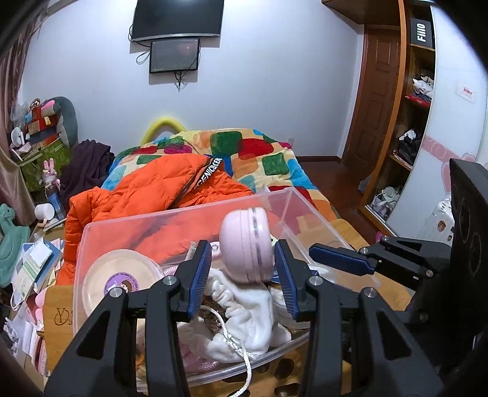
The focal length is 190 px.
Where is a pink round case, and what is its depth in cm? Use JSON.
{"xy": [245, 244], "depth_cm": 11.8}
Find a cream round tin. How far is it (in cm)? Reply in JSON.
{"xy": [119, 281], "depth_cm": 9.5}
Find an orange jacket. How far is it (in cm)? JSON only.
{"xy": [158, 189], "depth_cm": 27.9}
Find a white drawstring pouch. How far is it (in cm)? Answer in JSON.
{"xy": [244, 308], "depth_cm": 10.4}
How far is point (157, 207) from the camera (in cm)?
26.4
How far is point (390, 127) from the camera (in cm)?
97.0
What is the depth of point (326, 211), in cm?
57.3
